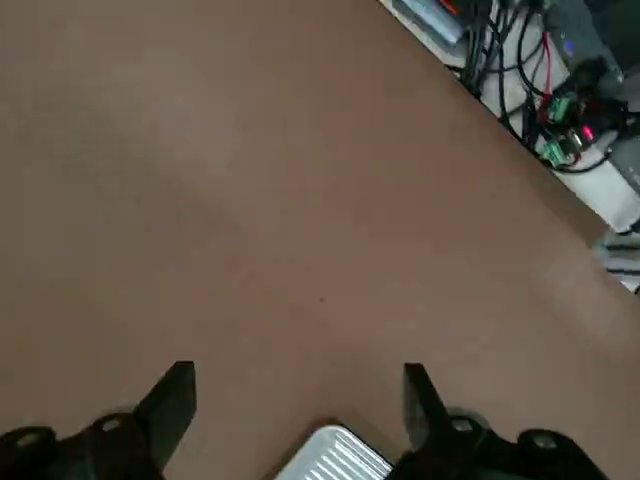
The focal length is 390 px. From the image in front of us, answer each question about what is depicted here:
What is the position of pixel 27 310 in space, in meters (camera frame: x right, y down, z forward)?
(-0.327, 0.072, 0.427)

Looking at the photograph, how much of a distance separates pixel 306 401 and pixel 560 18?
0.53 m

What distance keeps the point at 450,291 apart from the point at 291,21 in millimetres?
365

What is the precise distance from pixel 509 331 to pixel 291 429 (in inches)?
10.96

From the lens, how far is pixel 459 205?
45.4cm

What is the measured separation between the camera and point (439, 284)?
45.2 centimetres

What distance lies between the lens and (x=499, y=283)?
17.94 inches

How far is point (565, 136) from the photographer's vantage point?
0.45 meters

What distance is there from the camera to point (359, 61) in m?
0.45

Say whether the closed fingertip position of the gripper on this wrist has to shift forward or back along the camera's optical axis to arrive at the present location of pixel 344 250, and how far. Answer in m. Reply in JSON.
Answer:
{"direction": "forward", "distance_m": 0.291}

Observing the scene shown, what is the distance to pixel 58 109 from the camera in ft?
1.42

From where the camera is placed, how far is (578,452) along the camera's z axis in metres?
0.09

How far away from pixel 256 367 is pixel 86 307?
0.661 feet

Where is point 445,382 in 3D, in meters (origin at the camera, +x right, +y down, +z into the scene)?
(0.144, 0.160, 0.451)

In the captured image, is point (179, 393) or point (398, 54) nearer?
point (179, 393)

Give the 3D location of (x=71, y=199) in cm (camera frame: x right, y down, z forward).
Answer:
(-28.1, -5.2, 43.2)

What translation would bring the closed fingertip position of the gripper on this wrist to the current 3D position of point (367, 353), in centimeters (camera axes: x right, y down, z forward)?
(6.1, 7.4, 29.0)

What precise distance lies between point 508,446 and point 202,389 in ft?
1.31

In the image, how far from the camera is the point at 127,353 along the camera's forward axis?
1.417ft

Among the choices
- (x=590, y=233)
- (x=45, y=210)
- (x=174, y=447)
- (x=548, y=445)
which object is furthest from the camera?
(x=590, y=233)

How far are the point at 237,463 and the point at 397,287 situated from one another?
10.64 inches

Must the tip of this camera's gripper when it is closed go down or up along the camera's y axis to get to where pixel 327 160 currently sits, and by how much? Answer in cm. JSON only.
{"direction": "up", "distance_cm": 14.9}

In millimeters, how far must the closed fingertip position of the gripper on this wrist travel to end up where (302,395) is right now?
310

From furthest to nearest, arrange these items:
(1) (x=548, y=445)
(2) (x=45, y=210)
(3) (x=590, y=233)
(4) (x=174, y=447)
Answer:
(3) (x=590, y=233) > (2) (x=45, y=210) > (4) (x=174, y=447) > (1) (x=548, y=445)

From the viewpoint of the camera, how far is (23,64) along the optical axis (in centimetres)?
43.1

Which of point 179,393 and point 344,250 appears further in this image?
point 344,250

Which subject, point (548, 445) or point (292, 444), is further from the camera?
point (292, 444)
